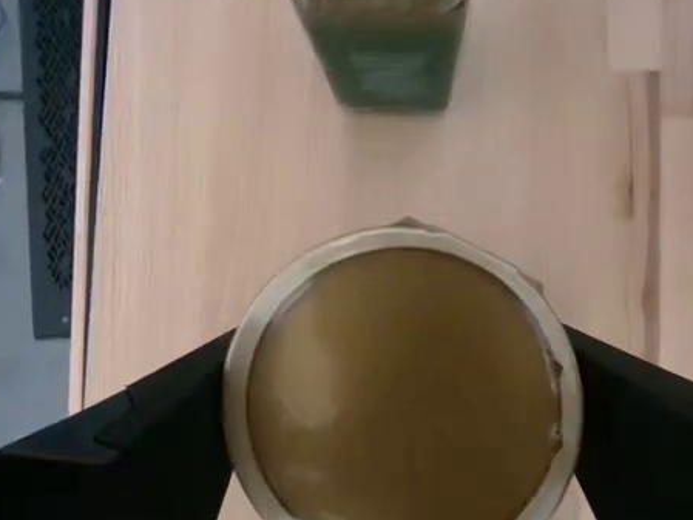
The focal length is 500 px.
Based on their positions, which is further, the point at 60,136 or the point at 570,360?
the point at 60,136

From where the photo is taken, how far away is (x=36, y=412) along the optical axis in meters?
1.285

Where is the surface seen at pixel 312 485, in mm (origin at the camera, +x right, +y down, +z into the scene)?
(-6, 38, 84)

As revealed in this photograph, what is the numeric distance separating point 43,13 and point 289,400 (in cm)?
80.5

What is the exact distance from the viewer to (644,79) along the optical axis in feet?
1.043

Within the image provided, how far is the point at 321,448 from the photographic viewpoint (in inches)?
3.33

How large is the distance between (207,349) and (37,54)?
2.526ft

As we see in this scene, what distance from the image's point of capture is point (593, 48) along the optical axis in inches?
12.70

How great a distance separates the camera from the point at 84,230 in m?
0.350

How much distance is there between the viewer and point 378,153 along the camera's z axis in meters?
0.192

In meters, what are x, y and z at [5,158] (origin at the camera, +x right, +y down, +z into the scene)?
(-0.884, -0.264, 1.303)

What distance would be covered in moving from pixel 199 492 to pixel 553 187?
0.304 metres

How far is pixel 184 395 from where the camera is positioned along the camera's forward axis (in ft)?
0.240

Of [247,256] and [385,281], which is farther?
[247,256]

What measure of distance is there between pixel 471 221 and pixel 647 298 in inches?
7.78

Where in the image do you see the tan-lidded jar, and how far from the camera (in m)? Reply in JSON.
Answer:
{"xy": [398, 383], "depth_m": 0.085}

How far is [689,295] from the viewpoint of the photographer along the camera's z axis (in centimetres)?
31.1

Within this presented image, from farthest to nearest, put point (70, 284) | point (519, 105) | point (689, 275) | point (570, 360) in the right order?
point (70, 284) → point (689, 275) → point (519, 105) → point (570, 360)
